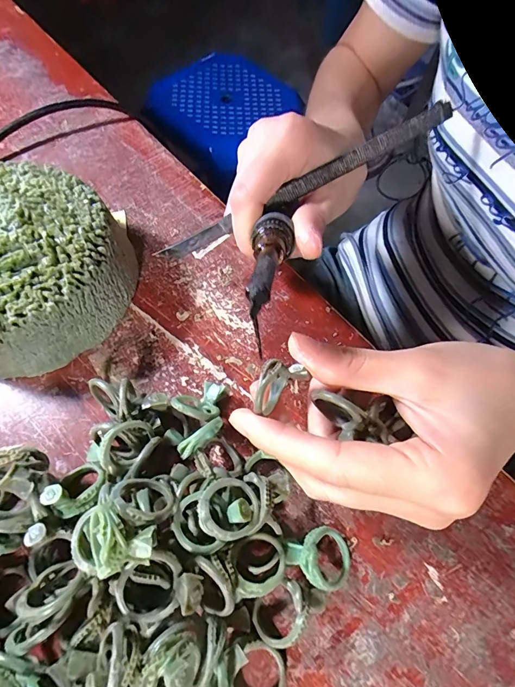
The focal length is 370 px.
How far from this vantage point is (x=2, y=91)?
11.07 inches

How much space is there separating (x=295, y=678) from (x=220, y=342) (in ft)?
0.488

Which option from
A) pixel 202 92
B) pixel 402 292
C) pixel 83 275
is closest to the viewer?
pixel 83 275

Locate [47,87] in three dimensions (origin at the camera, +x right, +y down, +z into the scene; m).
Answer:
(-0.162, -0.198, 0.286)

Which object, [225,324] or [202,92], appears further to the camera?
[202,92]

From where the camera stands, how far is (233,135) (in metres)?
0.735

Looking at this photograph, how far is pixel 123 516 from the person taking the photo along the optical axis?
13.2 centimetres

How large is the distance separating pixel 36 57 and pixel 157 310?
26.3 cm

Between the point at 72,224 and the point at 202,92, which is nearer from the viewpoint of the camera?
the point at 72,224

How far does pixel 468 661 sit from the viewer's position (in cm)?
14.9

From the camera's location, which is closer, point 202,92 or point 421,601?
point 421,601

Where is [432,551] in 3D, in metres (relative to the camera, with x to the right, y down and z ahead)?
(0.078, 0.093, 0.166)

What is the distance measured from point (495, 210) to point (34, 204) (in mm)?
242

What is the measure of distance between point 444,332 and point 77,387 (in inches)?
11.15

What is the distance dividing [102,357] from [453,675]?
0.209m

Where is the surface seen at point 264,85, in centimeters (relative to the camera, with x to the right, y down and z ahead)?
(1.5, -55.1, 79.3)

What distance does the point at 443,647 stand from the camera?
0.151 m

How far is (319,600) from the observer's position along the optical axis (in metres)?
0.151

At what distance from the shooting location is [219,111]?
746mm

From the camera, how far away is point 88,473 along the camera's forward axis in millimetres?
173

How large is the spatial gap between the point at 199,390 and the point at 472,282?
242 millimetres

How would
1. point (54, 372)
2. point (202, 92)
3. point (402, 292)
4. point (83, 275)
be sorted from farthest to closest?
point (202, 92) → point (402, 292) → point (54, 372) → point (83, 275)

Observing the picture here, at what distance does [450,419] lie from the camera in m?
0.134
